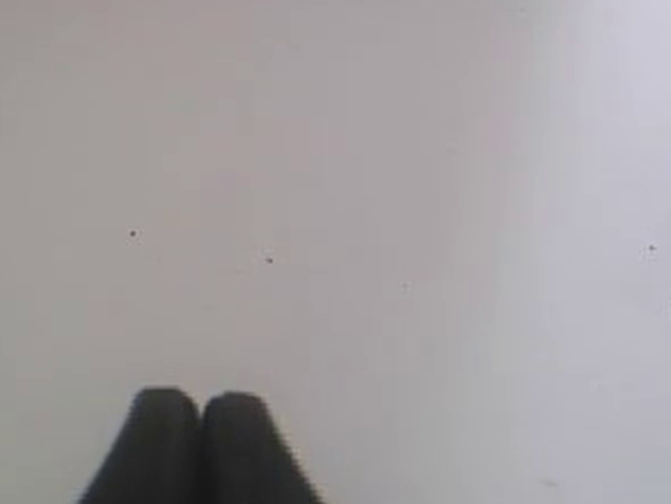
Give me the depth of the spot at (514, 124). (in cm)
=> Roughly 45.2 centimeters.
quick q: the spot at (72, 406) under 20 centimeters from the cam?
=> no
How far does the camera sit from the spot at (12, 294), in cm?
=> 35.3 centimeters or so.
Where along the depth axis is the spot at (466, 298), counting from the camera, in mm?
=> The spot at (466, 298) sits about 373 millimeters away.
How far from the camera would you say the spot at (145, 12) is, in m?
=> Estimated at 0.498 meters.
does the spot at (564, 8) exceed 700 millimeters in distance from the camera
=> no
